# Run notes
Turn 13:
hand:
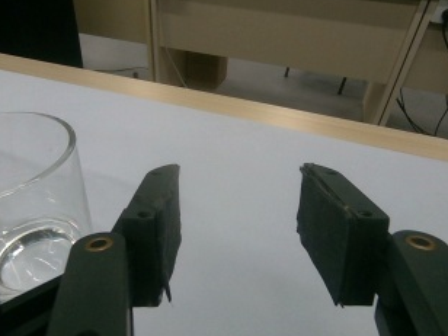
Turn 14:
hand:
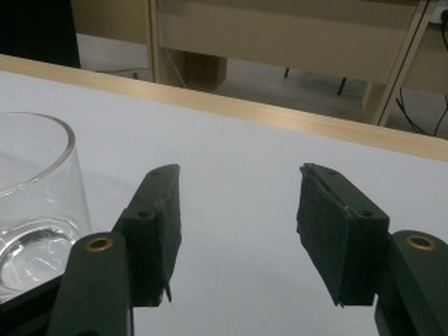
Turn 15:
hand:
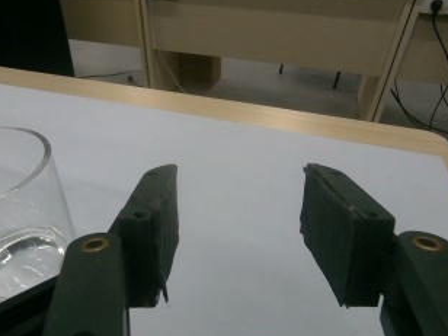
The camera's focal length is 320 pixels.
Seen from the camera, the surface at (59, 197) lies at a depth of 16.1 cm.
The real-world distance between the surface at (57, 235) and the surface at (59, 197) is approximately 2.0 cm.
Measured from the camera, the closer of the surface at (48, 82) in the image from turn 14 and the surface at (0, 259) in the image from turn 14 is the surface at (0, 259) in the image from turn 14.
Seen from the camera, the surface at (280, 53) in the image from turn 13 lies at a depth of 150.9 cm.
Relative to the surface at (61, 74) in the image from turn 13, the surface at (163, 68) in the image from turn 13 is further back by 133.1 cm.
